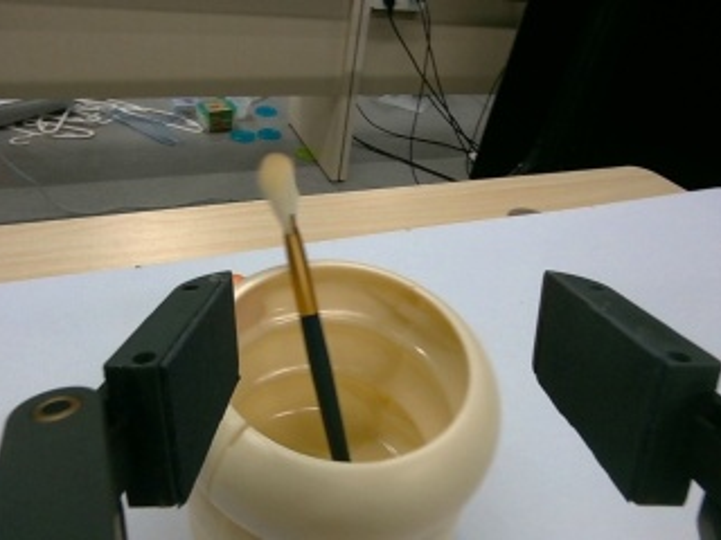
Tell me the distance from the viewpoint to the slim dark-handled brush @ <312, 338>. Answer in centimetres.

17.0 centimetres.

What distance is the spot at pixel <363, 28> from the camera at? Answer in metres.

1.417 metres.

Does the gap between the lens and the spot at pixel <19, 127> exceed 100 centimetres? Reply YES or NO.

YES.

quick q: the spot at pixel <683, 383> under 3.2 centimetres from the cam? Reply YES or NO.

NO.

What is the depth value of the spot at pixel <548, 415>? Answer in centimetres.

26.4 centimetres.

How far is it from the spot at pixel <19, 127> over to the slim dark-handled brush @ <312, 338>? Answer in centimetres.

211.9 centimetres.

